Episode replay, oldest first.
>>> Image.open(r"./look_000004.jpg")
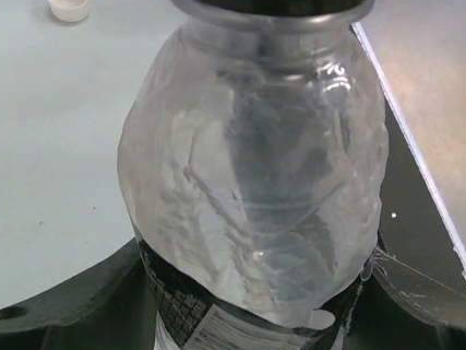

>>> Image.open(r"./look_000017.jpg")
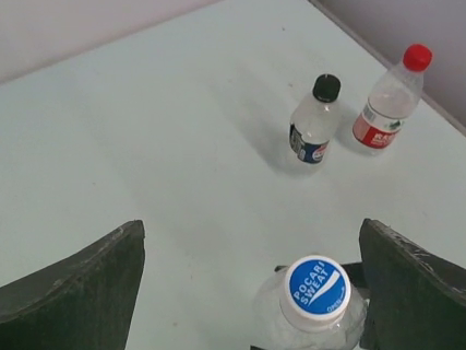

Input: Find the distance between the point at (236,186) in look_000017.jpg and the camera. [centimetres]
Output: Estimated at 58.5 centimeters.
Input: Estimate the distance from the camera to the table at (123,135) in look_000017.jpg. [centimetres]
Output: Approximately 62.0 centimeters.
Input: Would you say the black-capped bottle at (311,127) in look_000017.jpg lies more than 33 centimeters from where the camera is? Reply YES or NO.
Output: YES
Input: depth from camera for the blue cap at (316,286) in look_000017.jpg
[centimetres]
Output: About 18.2 centimeters from the camera.
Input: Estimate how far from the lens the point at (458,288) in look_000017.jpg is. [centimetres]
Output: I'd say 8.7 centimeters.
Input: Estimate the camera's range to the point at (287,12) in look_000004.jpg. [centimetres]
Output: Close to 6.5 centimeters.
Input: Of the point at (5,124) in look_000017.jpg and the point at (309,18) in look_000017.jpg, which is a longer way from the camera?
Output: The point at (309,18) in look_000017.jpg is the more distant one.
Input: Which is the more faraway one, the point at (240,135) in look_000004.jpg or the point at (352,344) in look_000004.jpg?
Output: That's the point at (352,344) in look_000004.jpg.
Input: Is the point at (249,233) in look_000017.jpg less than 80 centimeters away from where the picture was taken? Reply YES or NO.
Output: YES
